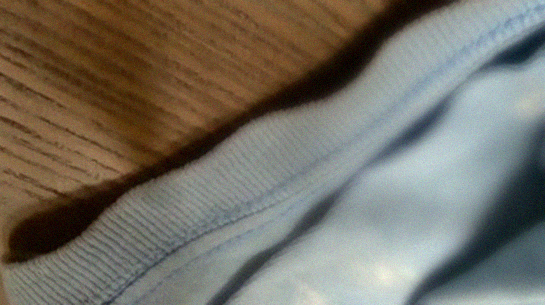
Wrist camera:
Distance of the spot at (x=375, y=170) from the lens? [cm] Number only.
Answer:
11.3
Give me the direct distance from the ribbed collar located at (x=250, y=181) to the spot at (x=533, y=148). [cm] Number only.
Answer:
5.7
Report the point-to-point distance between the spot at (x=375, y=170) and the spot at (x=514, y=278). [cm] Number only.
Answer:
3.6
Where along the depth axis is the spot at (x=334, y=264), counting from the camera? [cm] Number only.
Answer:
12.3
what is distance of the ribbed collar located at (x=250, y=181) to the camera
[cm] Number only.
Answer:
10.9
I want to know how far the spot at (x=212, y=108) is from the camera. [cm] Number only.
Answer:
10.4
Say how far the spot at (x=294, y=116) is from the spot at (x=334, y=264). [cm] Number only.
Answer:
3.8
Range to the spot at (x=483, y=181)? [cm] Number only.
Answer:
11.9
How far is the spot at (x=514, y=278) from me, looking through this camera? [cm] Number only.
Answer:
11.5
